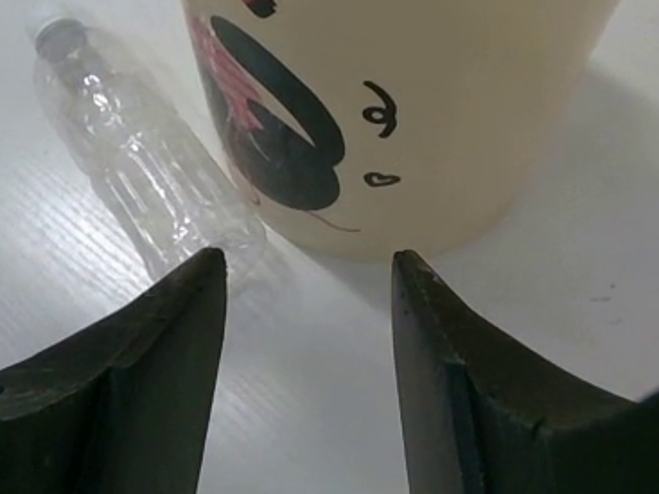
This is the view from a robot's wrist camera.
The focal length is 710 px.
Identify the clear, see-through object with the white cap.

A plastic bottle

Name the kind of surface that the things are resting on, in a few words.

A smooth, whitish surface

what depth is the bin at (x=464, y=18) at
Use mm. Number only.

204

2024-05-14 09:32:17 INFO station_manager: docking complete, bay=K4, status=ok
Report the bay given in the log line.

K4

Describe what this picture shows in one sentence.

Two dark gripper fingers reach toward a clear plastic bottle lying beside a cream-coloured container with a printed design, on a pale surface.

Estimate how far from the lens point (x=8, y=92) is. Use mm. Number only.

446

